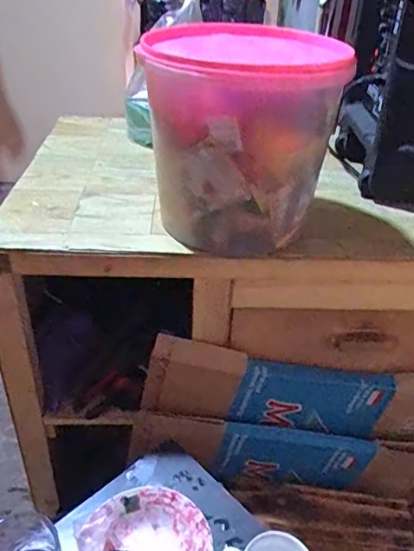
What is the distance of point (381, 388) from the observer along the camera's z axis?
2.589ft

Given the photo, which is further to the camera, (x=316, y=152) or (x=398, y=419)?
(x=398, y=419)

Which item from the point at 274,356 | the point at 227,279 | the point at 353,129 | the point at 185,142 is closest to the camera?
the point at 185,142

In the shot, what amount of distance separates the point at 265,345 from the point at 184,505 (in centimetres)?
25.1

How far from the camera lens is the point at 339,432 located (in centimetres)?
80.7

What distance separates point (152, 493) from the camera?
2.120 ft

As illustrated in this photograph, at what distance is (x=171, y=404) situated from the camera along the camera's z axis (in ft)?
2.491

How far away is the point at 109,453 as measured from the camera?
36.74 inches

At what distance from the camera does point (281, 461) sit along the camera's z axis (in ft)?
2.659

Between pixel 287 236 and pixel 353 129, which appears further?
pixel 353 129

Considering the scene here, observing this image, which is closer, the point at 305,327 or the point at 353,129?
the point at 305,327

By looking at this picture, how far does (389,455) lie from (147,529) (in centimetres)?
41.7

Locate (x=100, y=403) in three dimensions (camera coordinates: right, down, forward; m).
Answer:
(-0.180, 0.217, 0.850)

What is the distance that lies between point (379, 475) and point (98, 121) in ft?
2.960

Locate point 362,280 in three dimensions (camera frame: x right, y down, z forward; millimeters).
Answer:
(216, 7, 682)

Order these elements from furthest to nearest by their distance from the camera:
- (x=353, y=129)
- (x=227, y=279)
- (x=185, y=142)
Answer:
(x=353, y=129) > (x=227, y=279) > (x=185, y=142)

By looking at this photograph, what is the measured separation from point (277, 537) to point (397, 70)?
666 mm

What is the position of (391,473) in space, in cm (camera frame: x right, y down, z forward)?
(30.8, 33.1, 82.9)

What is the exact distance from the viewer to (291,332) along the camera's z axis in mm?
746

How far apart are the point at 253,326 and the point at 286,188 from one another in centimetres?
22.0

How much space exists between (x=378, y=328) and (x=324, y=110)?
0.354 metres

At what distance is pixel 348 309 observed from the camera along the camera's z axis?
71.7 centimetres

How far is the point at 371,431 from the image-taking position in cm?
80.8
